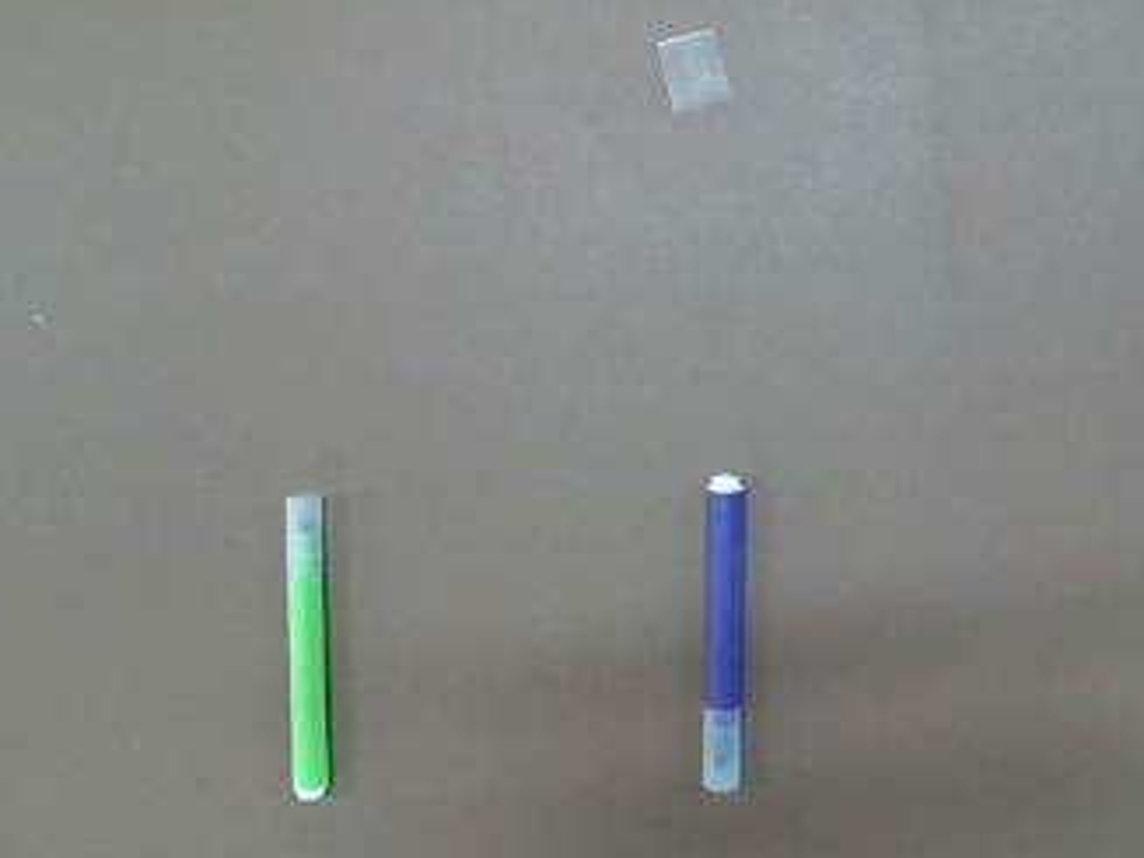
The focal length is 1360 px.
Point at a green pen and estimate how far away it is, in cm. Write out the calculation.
Pixel: (306, 642)
Endpoints: (305, 495), (312, 799)
Size in pixels = √((312 − 305)² + (799 − 495)²) = 304 px
True size ≈ 13.2 cm
Distance from the camera = focal length × true size ÷ size in pixels = 1360 × 13.2 ÷ 304 = 59.1 cm
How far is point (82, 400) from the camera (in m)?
0.58
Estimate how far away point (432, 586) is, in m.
0.58
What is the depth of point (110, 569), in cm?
59.1
